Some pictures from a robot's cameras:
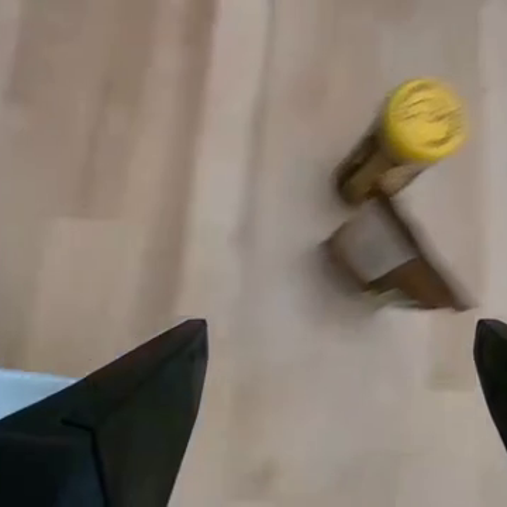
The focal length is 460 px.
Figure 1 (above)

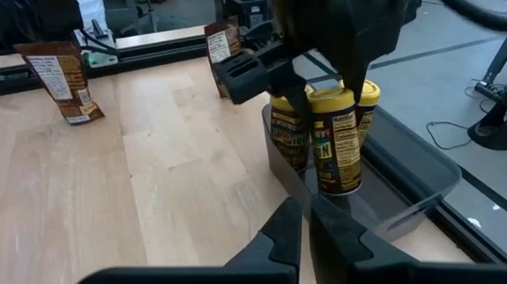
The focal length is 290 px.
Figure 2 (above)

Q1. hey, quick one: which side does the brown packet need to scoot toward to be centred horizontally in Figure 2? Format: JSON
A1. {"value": "right"}

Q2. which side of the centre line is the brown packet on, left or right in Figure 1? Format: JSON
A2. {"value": "right"}

